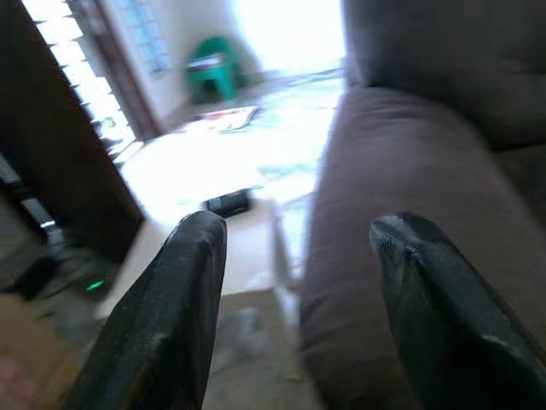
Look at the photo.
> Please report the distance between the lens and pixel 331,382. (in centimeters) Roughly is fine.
28 cm
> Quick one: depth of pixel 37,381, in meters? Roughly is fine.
0.75 m
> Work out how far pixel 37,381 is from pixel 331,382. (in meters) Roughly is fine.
0.78 m
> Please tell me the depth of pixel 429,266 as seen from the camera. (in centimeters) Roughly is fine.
7 cm
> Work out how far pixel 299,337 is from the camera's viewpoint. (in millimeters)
303 mm
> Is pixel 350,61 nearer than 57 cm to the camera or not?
No
